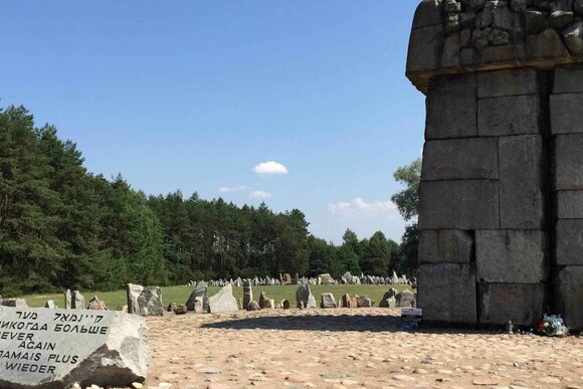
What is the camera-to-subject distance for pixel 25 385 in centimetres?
475

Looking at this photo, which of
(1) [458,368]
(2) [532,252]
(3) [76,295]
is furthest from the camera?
(3) [76,295]

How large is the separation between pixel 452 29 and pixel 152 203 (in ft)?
193

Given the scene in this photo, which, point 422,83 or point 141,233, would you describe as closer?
point 422,83

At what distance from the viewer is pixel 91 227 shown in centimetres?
4151

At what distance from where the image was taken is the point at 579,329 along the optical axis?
8.50 metres

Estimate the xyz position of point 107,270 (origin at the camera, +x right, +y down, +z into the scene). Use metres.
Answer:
(-12.91, 5.36, 41.19)

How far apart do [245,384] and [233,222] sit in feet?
190

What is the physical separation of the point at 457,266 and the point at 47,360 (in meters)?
6.34

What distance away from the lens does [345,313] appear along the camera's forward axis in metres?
12.6

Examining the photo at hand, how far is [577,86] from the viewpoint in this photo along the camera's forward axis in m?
8.93

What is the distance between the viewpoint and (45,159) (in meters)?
38.4

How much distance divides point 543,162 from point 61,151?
39.5 m

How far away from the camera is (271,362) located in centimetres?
615

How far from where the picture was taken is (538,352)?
680cm

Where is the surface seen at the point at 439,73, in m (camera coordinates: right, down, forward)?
(2.42, -1.96, 9.53)

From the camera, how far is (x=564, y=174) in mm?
8790

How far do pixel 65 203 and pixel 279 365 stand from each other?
39139mm

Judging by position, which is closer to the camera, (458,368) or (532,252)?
(458,368)

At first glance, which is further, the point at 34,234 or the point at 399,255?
the point at 399,255

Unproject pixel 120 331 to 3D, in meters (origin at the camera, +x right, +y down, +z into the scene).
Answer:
(-1.46, 1.16, 5.00)

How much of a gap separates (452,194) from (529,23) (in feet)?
9.30

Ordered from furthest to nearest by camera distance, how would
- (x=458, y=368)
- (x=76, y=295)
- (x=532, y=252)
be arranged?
(x=76, y=295)
(x=532, y=252)
(x=458, y=368)
